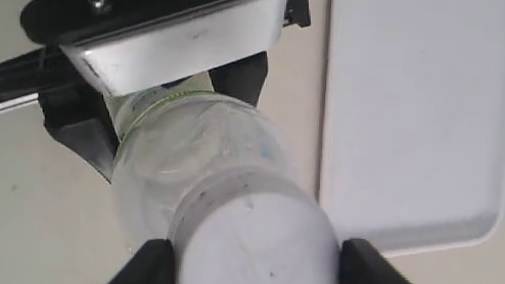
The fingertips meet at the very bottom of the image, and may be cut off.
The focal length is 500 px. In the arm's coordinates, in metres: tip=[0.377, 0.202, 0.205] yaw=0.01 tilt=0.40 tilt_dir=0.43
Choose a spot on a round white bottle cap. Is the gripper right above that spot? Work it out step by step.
Round white bottle cap: pixel (256, 270)
Going straight down, the gripper lands at: (123, 122)
Error right in the picture: about -0.008 m (measured parallel to the ground, though from here the point appears right of the landing spot)
Error up in the picture: about 0.012 m (measured parallel to the ground, though from here the point appears below the landing spot)
Picture right, in the arm's axes = (cos(yaw), sin(yaw)) = (cos(0.01), sin(0.01)) = (1.000, 0.010)
Picture up, in the arm's axes = (-sin(yaw), cos(yaw)) = (-0.010, 1.000)
Move = error right * picture right + error up * picture up = -0.008 * (1.000, 0.010) + 0.012 * (-0.010, 1.000) = (-0.008, 0.012) m
Goal = tip + move = (0.377, 0.202) + (-0.008, 0.012) = (0.369, 0.214) m
Length of the move = sqrt((-0.008)^2 + 0.012^2) = 0.014 m
Lined up (within 0.02 m)? 0.014 < 0.02, so yes
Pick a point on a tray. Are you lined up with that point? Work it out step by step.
Tray: pixel (426, 65)
Going straight down, the gripper lands at: (123, 122)
Error right in the picture: about 0.245 m
Error up in the picture: about 0.037 m
Picture right, in the arm's axes = (cos(yaw), sin(yaw)) = (cos(0.01), sin(0.01)) = (1.000, 0.010)
Picture up, in the arm's axes = (-sin(yaw), cos(yaw)) = (-0.010, 1.000)
Move = error right * picture right + error up * picture up = 0.245 * (1.000, 0.010) + 0.037 * (-0.010, 1.000) = (0.245, 0.039) m
Goal = tip + move = (0.377, 0.202) + (0.245, 0.039) = (0.622, 0.241) m
Length of the move = sqrt(0.245^2 + 0.039^2) = 0.248 m
Lined up (within 0.02 m)? 0.248 >= 0.02, so no
